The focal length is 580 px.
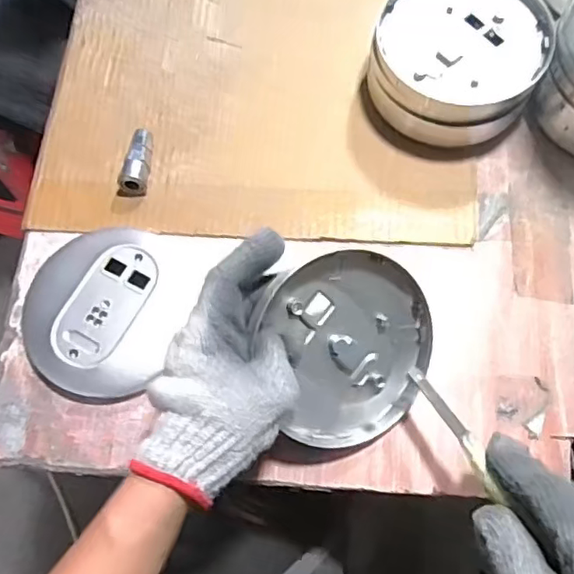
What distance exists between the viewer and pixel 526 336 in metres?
0.443

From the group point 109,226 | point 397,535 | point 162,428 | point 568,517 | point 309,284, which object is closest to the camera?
point 568,517

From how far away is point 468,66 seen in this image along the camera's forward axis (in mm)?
466

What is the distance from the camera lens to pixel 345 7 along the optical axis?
54.2 cm

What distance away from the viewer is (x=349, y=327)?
41.3cm

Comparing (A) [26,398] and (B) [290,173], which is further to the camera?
(B) [290,173]

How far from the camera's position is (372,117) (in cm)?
50.7

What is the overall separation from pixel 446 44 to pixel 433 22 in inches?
0.88

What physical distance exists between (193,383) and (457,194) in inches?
10.92

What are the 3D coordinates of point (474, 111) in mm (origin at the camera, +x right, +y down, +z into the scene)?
(147, -138, 457)

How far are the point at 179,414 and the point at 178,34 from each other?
1.236 ft

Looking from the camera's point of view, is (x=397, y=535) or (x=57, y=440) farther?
(x=397, y=535)

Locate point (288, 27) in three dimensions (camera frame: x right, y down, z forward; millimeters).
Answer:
(2, -242, 541)

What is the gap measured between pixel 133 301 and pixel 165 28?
10.84 inches

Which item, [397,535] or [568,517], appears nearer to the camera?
[568,517]

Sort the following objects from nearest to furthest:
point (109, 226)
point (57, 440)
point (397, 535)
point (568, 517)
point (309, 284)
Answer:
point (568, 517), point (309, 284), point (57, 440), point (109, 226), point (397, 535)

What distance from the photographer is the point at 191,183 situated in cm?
49.7

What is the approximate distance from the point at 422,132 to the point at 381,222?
9.2 centimetres

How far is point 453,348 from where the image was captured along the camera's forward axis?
440 mm

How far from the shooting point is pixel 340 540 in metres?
1.006

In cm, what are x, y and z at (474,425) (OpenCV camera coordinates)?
(13.5, 10.0, 41.7)

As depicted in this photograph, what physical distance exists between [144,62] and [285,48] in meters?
0.131

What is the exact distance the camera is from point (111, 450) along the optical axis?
428mm
